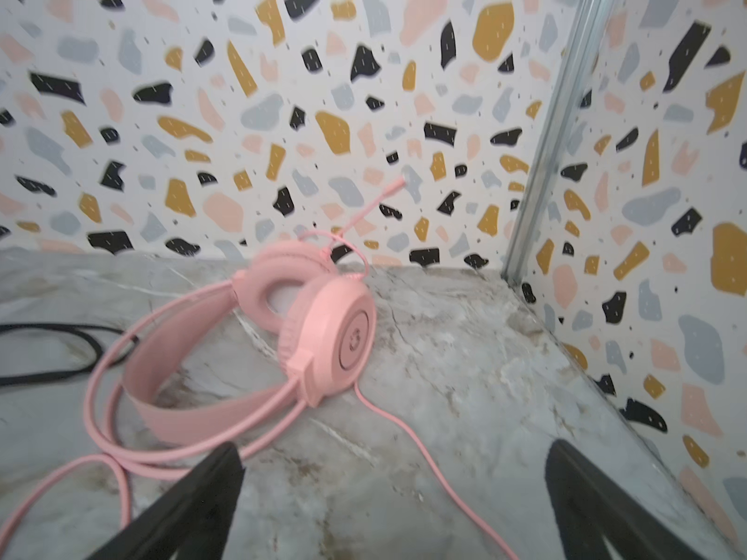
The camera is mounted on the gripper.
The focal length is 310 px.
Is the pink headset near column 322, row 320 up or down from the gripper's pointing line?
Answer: Down
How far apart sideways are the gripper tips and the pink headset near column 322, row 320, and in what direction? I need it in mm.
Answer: Left 53 millimetres
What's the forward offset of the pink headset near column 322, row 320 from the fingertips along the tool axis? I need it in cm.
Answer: 14.3 centimetres
